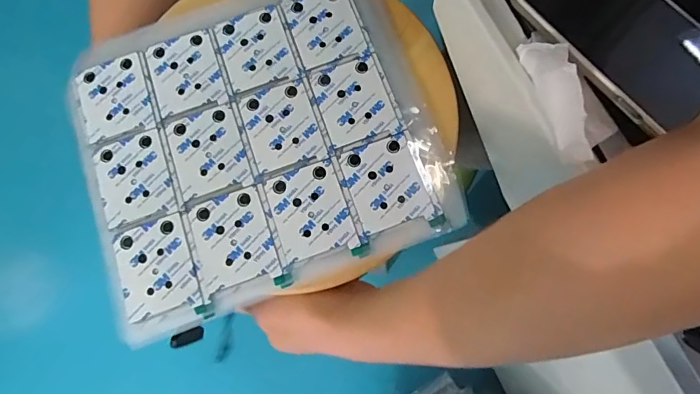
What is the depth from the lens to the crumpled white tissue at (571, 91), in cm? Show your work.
Edge pixels: (525, 41), (595, 159)
True size across the line of sight ~ 8.2 cm
Size in pixels = sqrt((595 - 525)**2 + (159 - 41)**2) = 137 px
Focal length ~ 430 px
Depth = focal length * true size / size in pixels = 430 * 8.2 / 137 = 25.7 cm
